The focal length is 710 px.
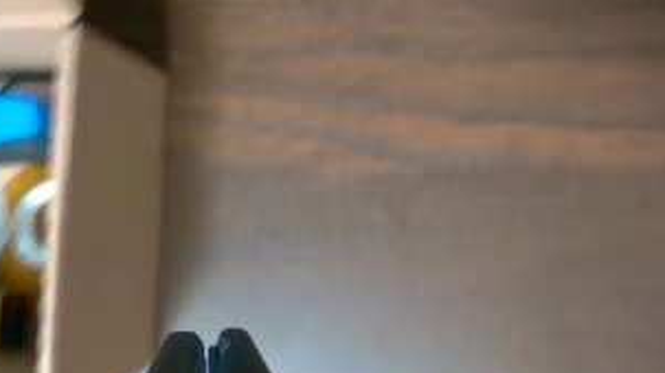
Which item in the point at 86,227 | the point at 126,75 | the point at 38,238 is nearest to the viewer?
the point at 86,227

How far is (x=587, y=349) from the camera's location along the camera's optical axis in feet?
0.995

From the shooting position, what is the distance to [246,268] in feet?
1.042

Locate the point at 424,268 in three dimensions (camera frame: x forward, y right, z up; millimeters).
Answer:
(310, 36, -33)

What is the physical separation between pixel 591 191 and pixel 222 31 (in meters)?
0.168

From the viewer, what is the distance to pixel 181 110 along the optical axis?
0.322 metres

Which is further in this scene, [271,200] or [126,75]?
[271,200]

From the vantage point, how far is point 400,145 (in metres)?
0.312

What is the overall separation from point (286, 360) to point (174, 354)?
0.777 feet

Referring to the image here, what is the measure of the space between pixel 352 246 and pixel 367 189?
25 millimetres

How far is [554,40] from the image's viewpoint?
1.007ft

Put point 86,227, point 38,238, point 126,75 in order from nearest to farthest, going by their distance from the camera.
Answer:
point 86,227 → point 126,75 → point 38,238

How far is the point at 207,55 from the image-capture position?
1.054 feet

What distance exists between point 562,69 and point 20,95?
22.3 centimetres

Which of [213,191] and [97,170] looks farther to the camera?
[213,191]

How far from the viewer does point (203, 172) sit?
1.051 ft

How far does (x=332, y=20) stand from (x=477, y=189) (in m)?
0.095

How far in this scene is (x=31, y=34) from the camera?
235mm

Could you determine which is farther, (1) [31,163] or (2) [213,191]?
(2) [213,191]

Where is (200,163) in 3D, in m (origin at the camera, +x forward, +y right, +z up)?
(0.321, -0.060, 0.010)

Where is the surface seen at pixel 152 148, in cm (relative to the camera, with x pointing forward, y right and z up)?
(30.7, -7.9, 1.7)

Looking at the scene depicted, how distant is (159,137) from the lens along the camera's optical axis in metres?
0.316
